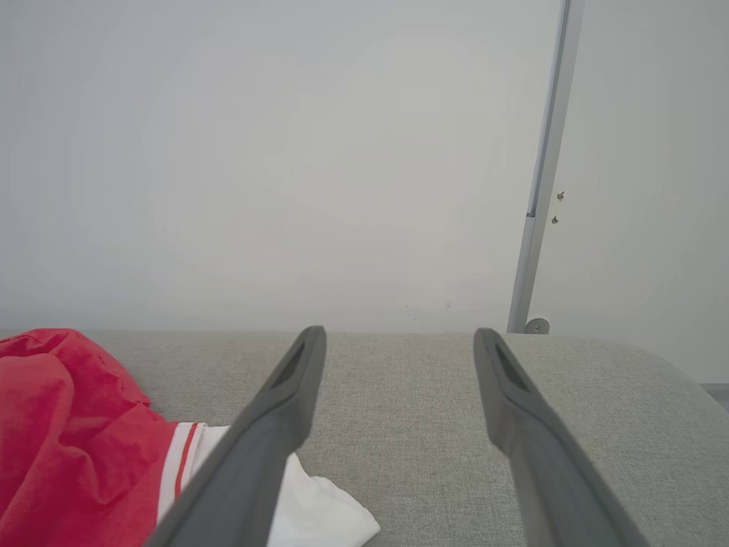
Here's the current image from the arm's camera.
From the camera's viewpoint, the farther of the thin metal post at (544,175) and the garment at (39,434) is the thin metal post.
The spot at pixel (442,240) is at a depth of 56 centimetres.
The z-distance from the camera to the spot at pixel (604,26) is 47 centimetres.
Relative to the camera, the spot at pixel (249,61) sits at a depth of 47 centimetres.
